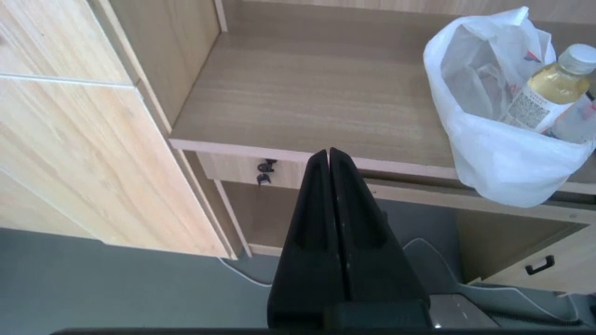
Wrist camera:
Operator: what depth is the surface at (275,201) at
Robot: It's about 1145 mm away.
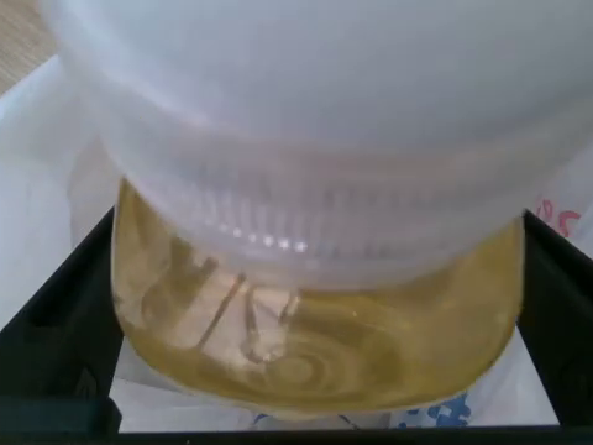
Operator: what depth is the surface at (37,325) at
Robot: It's about 75 mm away.
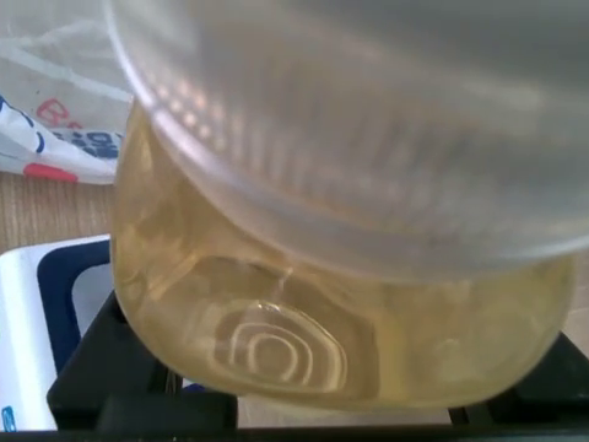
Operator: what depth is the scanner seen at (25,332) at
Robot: It's about 159 mm away.
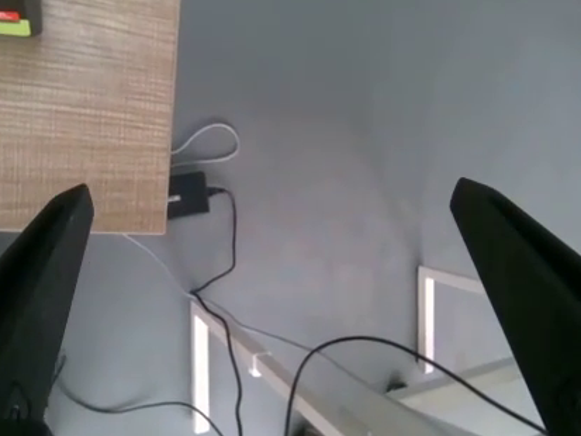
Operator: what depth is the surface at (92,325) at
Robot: It's about 986 mm away.
